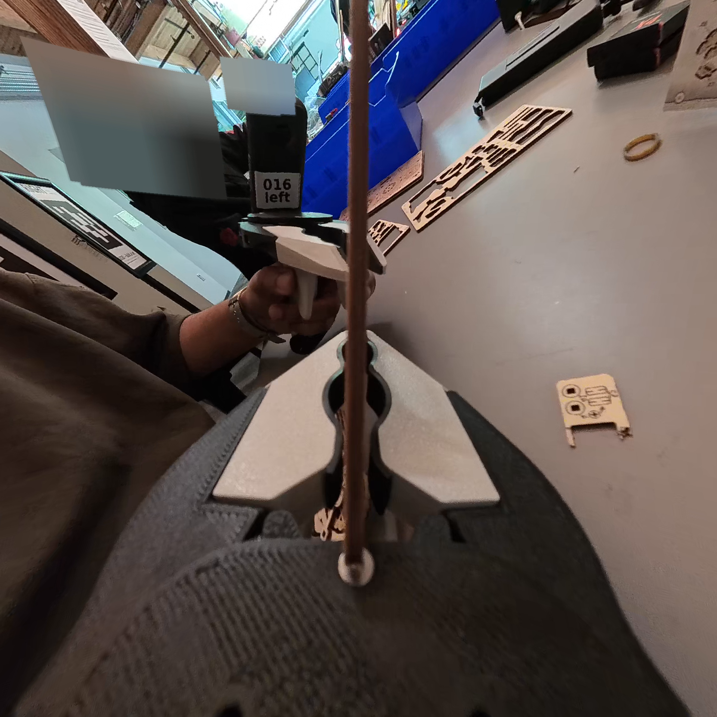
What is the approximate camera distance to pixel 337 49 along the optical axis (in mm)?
4303

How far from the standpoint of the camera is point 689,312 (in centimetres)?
13.3

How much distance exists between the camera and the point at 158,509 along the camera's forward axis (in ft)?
0.203

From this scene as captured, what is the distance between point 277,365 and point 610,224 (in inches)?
12.91

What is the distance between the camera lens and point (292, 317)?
271mm

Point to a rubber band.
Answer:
(642, 146)

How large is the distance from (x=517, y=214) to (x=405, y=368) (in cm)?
21.5

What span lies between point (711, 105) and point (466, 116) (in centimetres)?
33.1

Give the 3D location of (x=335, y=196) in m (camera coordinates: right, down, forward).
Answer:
(-0.041, -0.285, 0.528)

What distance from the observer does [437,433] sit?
79 mm

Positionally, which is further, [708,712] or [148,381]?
[148,381]

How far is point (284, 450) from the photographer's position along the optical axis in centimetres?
7.4

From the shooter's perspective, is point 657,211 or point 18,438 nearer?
point 657,211

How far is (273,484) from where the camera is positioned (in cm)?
6.7

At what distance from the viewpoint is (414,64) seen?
0.666m

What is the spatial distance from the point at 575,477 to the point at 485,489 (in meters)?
0.090

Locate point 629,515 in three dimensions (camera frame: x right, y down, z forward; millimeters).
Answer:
(99, 58, 110)

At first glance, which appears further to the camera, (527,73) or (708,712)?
(527,73)
